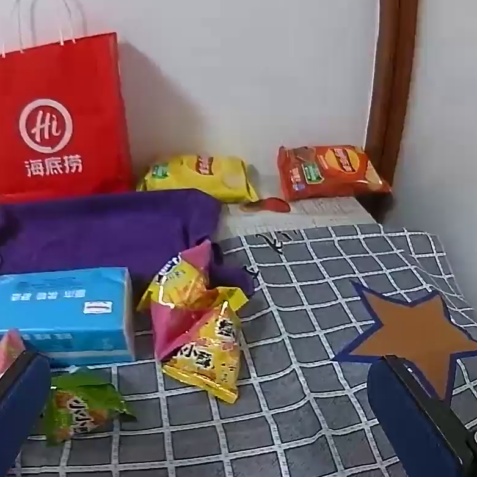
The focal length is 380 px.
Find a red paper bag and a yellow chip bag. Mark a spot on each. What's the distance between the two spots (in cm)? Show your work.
Red paper bag: pixel (49, 112), depth ≈ 48.0 cm
Yellow chip bag: pixel (223, 178), depth ≈ 59.4 cm
Offset in the image plane ≈ 26.4 cm
Depth offset = 59.4 - 48.0 = 11.4 cm
Total distance = √(offset in the image plane² + depth offset²) = √(26.4² + 11.4²) = 28.8 cm
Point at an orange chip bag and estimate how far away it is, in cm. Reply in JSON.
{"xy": [311, 172], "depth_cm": 61.1}
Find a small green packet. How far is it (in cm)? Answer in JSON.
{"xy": [83, 401], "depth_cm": 25.8}
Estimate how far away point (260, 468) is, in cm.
24.9
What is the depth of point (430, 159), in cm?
54.5
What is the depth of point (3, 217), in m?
0.518
